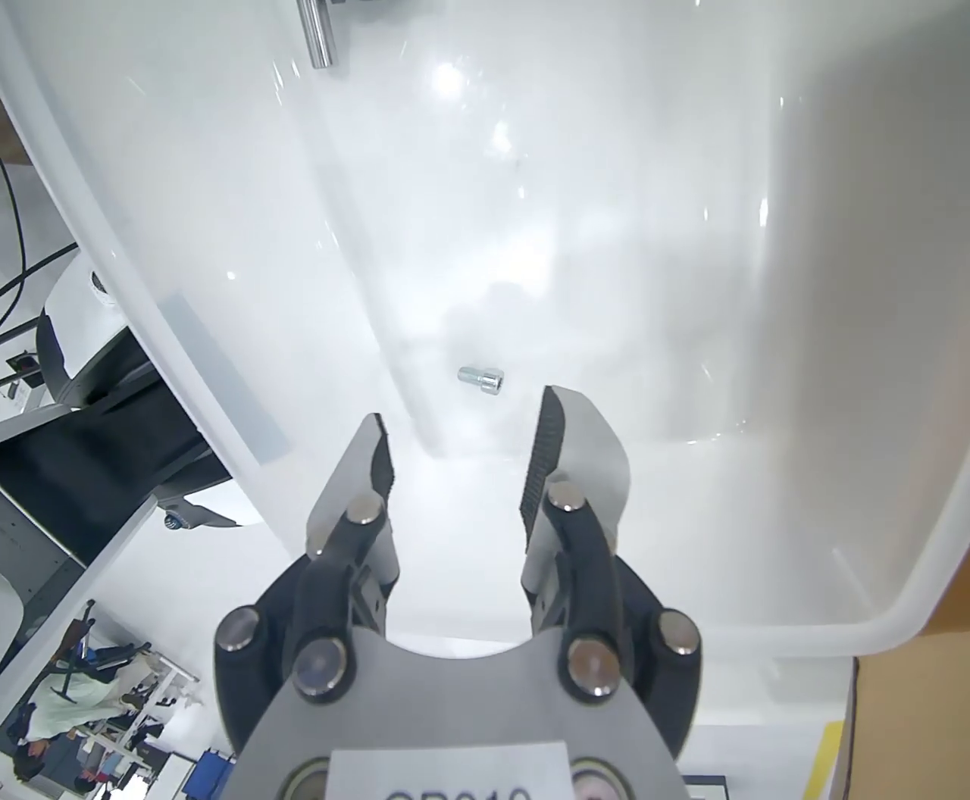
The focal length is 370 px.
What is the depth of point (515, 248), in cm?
15.8
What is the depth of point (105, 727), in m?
2.413
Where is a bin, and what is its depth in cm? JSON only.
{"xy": [834, 379], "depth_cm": 15.3}
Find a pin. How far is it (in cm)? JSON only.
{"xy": [316, 31], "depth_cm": 12.0}
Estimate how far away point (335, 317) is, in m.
0.193
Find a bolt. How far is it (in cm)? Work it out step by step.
Position in the image: (483, 376)
Edges: (458, 378), (502, 382)
Size in pixels = √((502 − 458)² + (382 − 378)²) = 44 px
Real size ≈ 2.4 cm
Distance = focal length × real size / size in pixels = 370 × 2.4 / 44 = 20.2 cm
